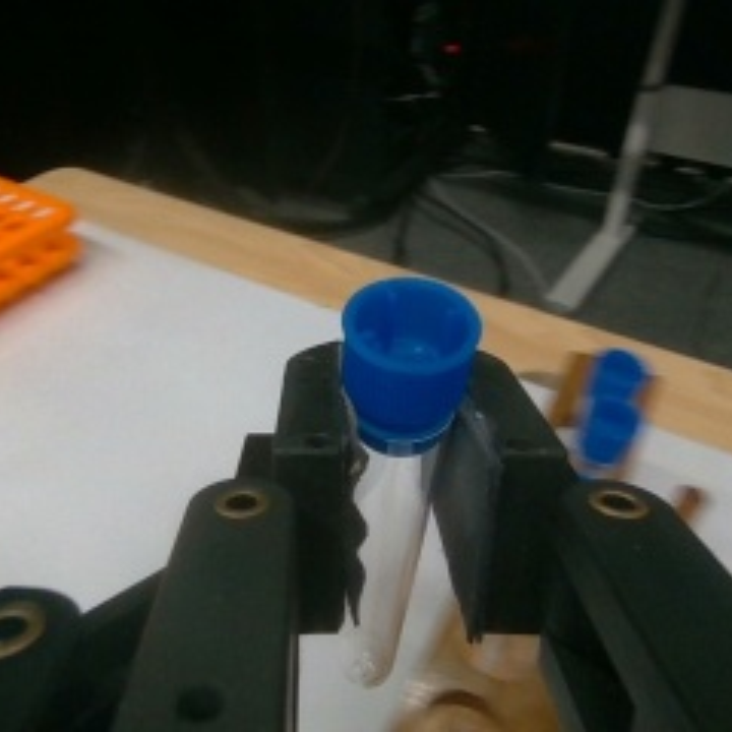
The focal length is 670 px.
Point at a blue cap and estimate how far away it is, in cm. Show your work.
Location: (611, 422)
Opposite edges: (597, 465), (618, 401)
Apparent span = √((618 − 597)² + (465 − 401)²) = 67 px
Physical span ≈ 2.0 cm
Distance from the camera = focal length × physical span ÷ apparent span = 670 × 2.0 ÷ 67 = 20.0 cm
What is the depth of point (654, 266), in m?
1.598
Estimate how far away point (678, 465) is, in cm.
33.6
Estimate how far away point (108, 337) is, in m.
0.436
